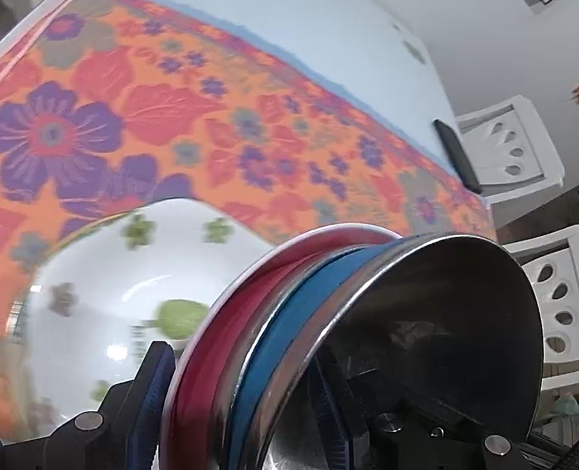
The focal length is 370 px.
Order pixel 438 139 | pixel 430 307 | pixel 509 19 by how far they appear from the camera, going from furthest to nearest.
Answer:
pixel 509 19
pixel 438 139
pixel 430 307

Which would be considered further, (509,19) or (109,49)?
(509,19)

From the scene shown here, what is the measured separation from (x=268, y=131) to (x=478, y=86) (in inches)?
43.09

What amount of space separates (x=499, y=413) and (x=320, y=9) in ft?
2.405

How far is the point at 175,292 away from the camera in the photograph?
0.222 metres

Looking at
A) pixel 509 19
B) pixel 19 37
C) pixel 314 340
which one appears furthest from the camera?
pixel 509 19

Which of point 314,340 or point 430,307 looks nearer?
point 314,340

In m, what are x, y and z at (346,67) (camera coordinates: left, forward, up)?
(-0.100, 0.567, 0.275)

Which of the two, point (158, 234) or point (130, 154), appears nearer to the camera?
point (158, 234)

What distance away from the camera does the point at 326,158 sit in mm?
406

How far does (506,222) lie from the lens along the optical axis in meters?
1.713

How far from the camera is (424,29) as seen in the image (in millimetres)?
970

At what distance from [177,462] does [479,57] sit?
51.73 inches

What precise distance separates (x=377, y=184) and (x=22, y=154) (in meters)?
0.377

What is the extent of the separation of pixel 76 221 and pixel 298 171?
0.720 ft

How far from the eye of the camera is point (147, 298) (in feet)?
0.689

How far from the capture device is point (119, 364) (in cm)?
18.5

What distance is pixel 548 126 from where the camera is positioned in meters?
1.190

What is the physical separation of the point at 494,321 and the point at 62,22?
1.386 ft

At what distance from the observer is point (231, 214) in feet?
0.987

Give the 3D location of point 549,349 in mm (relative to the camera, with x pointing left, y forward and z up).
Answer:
(-594, 660, -239)

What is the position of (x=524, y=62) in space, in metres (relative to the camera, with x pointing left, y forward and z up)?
(-0.816, 0.984, 0.588)

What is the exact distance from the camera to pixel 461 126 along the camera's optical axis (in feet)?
3.508
